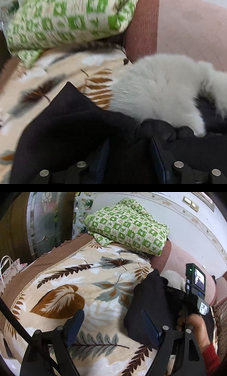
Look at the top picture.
Of point <161, 42> and point <171, 94>, the one nearer the lens is point <171, 94>.
The camera is separated from the black garment at <73, 121> by 0.116m.
Taking depth into account, the black garment at <73, 121> and point <78, 73> are 0.202m apart.
The camera sees point <121, 49> at a depth of 0.379m.
Point <188, 83> sits 0.143m from the camera.
The camera depth at point <44, 78> is 0.305m.
The Euclidean distance from point <121, 130> to point <44, 78> measures 0.277m.
In this image, the depth of point <78, 73> is roughly 0.299m.
